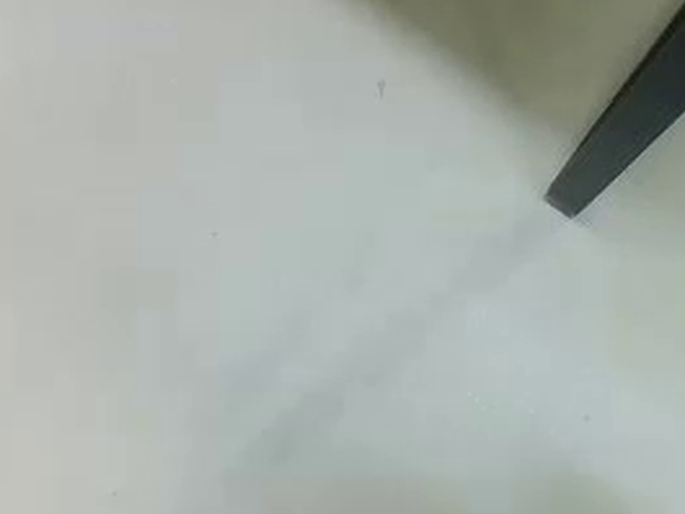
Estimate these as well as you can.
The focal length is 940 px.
[INFO] the surface at x=407, y=414 camera distance: 10.0 inches
[INFO] measured depth of the surface at x=608, y=241: 10.3 inches
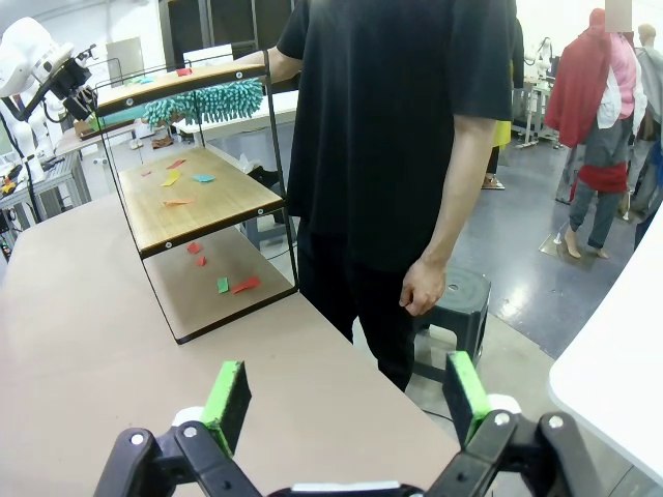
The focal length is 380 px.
[INFO] the surface at x=194, y=195 camera distance: 21.2 inches
[INFO] measured depth of the surface at x=56, y=208: 91.3 inches
